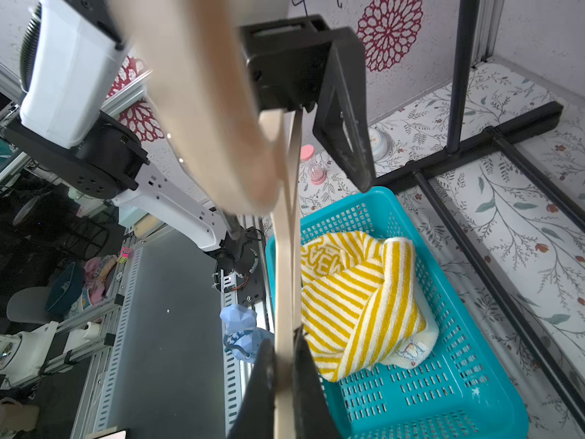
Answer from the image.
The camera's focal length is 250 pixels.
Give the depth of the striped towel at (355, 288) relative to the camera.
Roughly 408 millimetres.

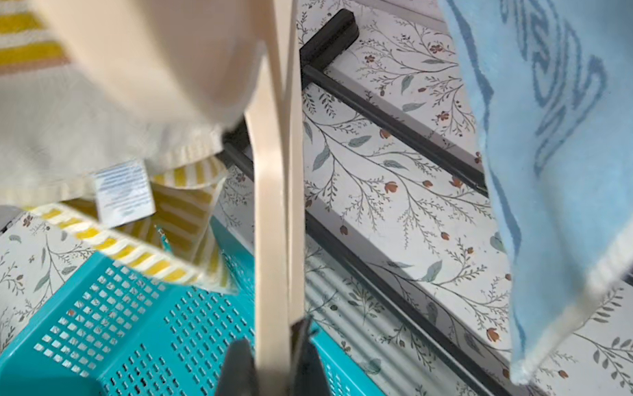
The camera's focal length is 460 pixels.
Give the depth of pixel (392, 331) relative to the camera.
Roughly 503 millimetres.

